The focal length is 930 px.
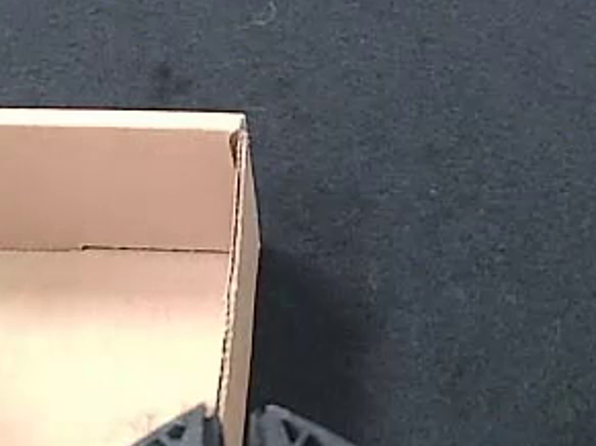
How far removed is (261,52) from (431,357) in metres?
0.117

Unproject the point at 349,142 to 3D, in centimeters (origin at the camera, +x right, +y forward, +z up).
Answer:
(1.5, 27.6, 2.4)

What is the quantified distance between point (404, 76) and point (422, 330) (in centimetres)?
8.8

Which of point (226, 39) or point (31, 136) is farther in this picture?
point (226, 39)

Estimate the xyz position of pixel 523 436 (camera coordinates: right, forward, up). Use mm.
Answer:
(55, 222, -52)

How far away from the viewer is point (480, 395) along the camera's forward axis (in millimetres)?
229

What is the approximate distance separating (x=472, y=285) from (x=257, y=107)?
0.288 ft

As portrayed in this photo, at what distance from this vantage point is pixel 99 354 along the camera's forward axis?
242 mm

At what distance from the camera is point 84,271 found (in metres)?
0.258

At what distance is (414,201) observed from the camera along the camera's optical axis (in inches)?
10.34

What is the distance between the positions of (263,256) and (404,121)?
0.062 meters

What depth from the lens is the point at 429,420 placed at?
22.6 cm

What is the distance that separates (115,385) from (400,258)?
83 mm

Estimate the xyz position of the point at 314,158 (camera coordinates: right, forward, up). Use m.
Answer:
(0.005, 0.273, 0.019)

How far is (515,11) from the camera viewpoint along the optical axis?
0.301m

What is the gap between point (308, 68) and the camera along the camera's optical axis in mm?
293

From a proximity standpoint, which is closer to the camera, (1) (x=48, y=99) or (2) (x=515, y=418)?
(2) (x=515, y=418)

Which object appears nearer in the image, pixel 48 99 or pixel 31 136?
pixel 31 136

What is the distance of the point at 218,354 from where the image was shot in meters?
0.239

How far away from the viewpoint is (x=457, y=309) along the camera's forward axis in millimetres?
242

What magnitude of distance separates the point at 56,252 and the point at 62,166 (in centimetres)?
3.9
